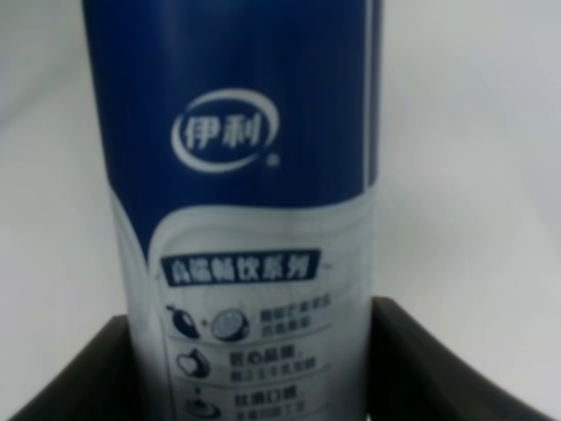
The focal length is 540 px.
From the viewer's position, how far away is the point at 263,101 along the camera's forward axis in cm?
7.4

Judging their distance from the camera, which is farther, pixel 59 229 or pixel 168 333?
pixel 59 229

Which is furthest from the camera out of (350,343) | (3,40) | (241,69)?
(3,40)

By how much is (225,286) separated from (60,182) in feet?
0.57

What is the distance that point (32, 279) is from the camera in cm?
23.8

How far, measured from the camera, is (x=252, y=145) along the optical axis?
75 millimetres

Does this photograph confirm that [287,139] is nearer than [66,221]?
Yes

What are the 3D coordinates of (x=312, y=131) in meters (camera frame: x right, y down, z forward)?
(0.004, -0.013, 0.076)

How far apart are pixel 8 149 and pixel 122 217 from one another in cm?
16.9

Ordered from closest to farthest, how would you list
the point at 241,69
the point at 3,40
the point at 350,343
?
the point at 241,69 → the point at 350,343 → the point at 3,40

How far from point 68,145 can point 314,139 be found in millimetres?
176

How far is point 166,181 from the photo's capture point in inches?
3.07

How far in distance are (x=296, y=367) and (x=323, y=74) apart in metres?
0.05

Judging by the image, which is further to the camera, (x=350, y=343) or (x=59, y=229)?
(x=59, y=229)

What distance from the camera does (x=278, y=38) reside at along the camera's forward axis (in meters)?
0.07

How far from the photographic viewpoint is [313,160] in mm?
78

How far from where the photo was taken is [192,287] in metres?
0.08

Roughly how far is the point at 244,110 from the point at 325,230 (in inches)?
0.86

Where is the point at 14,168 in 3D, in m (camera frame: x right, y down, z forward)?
(-0.113, -0.022, 0.227)

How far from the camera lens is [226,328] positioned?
0.08 m

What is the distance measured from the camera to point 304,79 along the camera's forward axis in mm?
73

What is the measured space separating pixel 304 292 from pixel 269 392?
0.02m

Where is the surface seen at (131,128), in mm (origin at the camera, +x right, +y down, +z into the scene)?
(-23, -14, 81)
